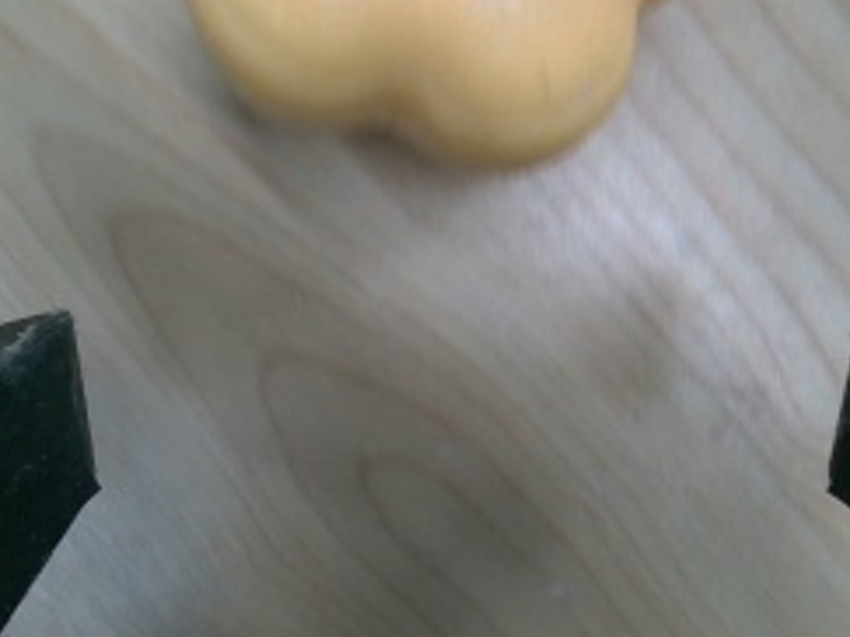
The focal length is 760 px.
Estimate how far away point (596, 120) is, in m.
0.09
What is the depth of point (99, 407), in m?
0.11
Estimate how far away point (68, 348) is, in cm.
8.1
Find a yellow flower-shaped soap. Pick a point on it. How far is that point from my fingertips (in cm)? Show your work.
Where the fingertips would meet: pixel (478, 358), depth ≈ 11.2 cm
Yellow flower-shaped soap: pixel (421, 15), depth ≈ 8.0 cm
Forward = object depth − fingertip depth = 8.0 − 11.2 = -3.2 cm
Right of the fingertips ≈ -0.9 cm
Down from the fingertips ≈ -3.8 cm
Straight-line distance = √(forward² + right² + down²) = √((-3.2)² + (-0.9)² + (-3.8)²) = 5.0 cm
